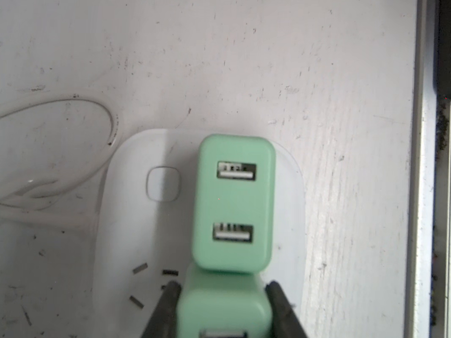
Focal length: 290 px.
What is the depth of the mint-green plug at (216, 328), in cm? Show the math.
True size ≈ 2.5 cm
Endpoints: (177, 328), (271, 330)
Size in pixels = sqrt((271 - 177)^2 + (330 - 328)^2) = 94 px
Depth = focal length * true size / size in pixels = 290 * 2.5 / 94 = 7.7 cm
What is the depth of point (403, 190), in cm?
16.6
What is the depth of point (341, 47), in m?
0.177
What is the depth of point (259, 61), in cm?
17.6
